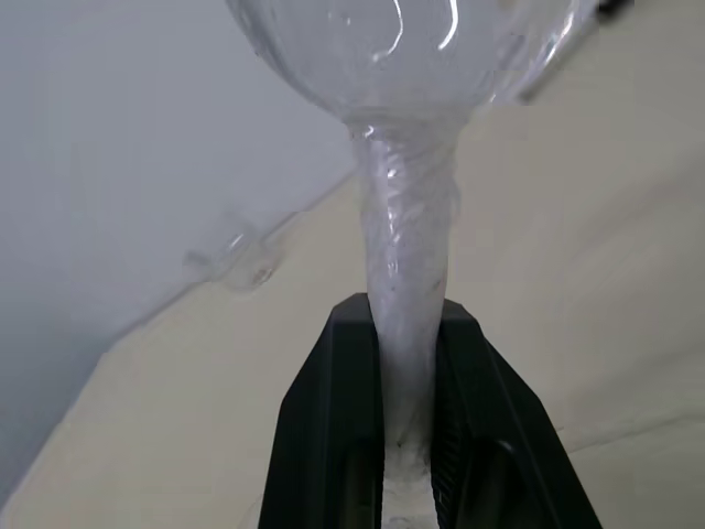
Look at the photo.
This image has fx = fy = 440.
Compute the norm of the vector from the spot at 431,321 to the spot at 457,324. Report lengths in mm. Looks like 6mm.
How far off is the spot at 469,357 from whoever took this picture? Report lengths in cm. Around 6.7cm.
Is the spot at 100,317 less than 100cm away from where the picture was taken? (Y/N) Y.
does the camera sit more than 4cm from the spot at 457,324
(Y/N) Y.
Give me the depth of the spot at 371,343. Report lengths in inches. The spot at 371,343 sits about 2.6in away.
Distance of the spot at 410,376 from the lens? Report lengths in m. Maybe 0.071m.
